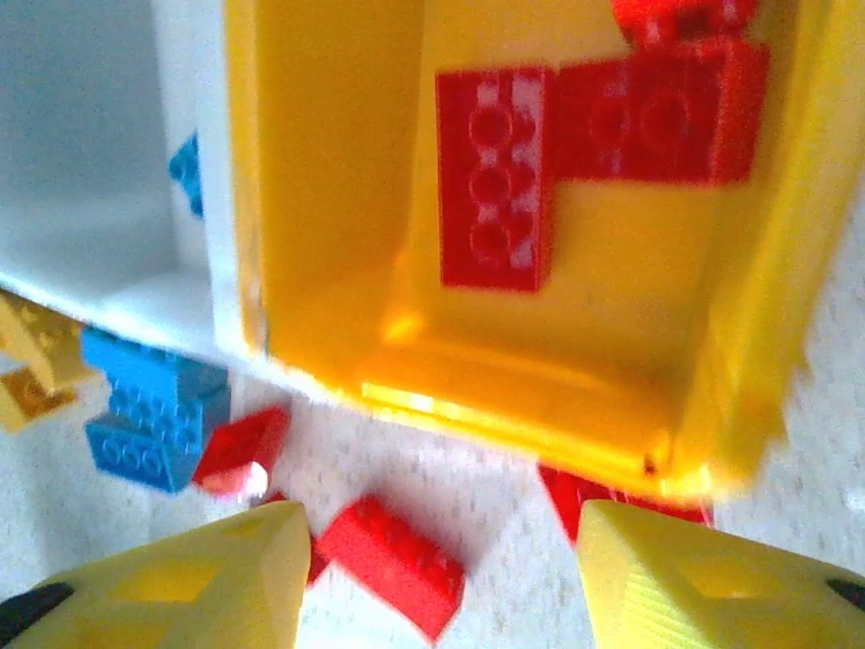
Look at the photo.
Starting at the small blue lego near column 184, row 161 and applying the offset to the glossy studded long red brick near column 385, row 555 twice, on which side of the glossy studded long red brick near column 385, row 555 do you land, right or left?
right
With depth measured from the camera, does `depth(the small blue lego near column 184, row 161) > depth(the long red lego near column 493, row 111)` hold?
yes
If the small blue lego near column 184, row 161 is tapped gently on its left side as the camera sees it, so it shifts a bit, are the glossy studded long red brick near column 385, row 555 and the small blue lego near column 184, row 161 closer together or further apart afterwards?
closer together
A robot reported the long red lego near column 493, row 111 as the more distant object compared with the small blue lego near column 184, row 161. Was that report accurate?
no
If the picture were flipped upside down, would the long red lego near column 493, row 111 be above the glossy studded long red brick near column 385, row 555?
no
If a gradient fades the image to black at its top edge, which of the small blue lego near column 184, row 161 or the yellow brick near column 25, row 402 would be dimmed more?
the small blue lego
